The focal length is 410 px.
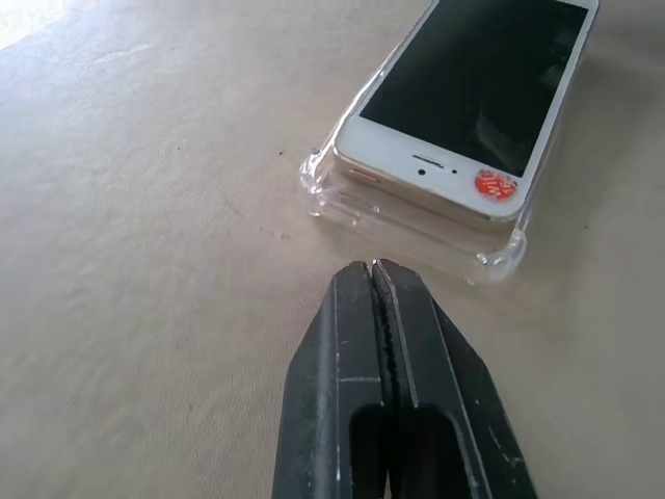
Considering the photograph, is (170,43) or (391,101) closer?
(391,101)

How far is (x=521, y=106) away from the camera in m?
0.123

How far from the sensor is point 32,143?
0.404ft

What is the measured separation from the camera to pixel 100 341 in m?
0.091

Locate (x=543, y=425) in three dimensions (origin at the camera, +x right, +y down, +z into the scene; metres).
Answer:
(0.044, 0.036, 0.084)

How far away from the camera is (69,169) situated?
0.118 meters

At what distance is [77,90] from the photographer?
0.138 metres

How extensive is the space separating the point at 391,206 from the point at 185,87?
0.279ft

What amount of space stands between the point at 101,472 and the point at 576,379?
10.0 centimetres

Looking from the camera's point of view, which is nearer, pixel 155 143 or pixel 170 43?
pixel 155 143

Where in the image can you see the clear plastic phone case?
(330, 186)

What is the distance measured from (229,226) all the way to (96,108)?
0.068 metres

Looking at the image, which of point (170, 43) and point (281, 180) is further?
point (170, 43)

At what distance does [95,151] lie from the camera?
0.123m

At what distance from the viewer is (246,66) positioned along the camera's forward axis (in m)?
0.150

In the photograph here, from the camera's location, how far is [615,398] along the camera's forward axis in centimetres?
8.8

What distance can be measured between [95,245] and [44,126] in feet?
0.176

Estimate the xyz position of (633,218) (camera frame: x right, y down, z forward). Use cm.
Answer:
(8.6, -0.9, 11.6)
